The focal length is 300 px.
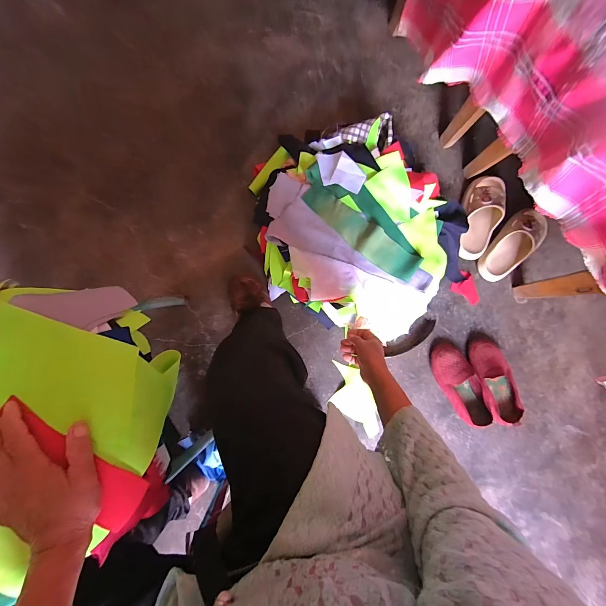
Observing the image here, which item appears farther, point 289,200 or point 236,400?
point 289,200

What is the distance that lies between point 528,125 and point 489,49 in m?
0.15

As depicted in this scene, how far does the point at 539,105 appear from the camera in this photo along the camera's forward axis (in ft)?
1.45

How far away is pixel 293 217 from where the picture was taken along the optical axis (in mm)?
704

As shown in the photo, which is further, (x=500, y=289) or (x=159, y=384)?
(x=500, y=289)

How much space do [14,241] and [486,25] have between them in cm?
110.9

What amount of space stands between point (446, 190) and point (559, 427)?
0.69 m

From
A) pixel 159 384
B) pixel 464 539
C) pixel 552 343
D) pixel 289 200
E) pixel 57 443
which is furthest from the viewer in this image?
pixel 552 343

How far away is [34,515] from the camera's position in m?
0.28

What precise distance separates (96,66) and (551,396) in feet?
5.04

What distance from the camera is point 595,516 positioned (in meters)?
0.76

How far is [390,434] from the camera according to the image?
0.45 m

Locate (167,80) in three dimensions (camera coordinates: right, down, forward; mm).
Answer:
(-382, -626, 835)

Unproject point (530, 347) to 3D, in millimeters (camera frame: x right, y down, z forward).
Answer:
(604, 119, 790)

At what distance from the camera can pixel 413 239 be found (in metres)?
0.71

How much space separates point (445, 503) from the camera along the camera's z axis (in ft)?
1.02

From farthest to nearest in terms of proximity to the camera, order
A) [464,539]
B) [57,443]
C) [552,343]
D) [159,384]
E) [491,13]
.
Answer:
[552,343] → [491,13] → [159,384] → [57,443] → [464,539]

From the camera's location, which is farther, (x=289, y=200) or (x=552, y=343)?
(x=552, y=343)

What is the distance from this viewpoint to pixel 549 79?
41.5 cm

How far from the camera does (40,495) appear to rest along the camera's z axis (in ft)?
0.94

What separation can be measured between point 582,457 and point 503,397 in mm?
265

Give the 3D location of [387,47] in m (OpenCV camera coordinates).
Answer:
(0.236, -0.709, 0.824)

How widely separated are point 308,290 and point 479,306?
1.538 feet
